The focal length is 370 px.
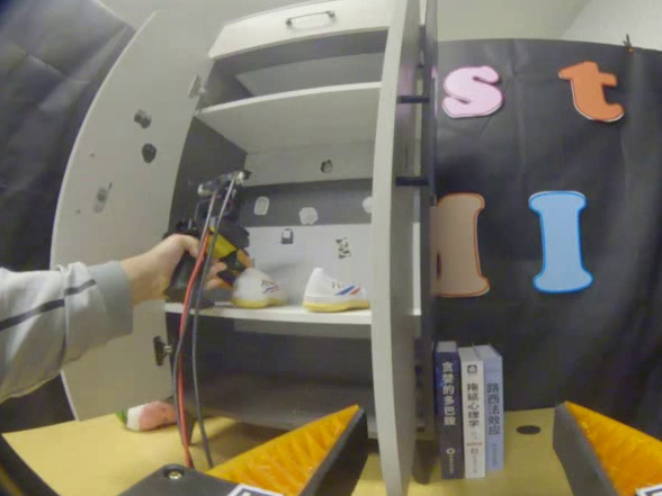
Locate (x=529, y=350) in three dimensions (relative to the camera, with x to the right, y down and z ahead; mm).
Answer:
(533, 329, 845)

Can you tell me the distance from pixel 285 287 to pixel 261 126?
18.09 inches

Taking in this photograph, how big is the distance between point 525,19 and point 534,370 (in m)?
2.612

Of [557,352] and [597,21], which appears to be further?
[597,21]

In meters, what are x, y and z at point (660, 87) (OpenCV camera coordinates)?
(1.003, -0.656, 0.702)

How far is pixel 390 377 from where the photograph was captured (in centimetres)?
27.9

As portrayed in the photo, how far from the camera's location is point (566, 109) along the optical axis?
2.816 feet

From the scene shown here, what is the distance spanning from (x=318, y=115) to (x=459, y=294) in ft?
2.110

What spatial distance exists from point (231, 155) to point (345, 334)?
61.0cm

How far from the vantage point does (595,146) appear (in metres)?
0.811

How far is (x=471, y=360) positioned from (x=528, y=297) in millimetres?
445

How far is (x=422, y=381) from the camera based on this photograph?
522 mm

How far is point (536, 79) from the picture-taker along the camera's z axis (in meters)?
0.915

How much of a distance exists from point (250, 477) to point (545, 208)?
100.1cm

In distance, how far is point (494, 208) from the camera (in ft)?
3.006

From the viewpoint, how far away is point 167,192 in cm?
69.3

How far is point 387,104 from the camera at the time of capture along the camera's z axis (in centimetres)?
31.1

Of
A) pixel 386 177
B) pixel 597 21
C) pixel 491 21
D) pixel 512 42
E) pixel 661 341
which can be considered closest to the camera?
pixel 386 177

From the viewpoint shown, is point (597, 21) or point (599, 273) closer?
point (599, 273)

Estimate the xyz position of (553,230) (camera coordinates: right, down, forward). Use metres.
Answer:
(0.597, -0.062, 0.841)

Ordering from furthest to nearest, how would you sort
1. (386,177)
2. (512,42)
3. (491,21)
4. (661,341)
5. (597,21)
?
(491,21) → (597,21) → (512,42) → (661,341) → (386,177)

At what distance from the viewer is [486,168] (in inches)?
36.86

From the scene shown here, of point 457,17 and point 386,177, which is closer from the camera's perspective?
point 386,177
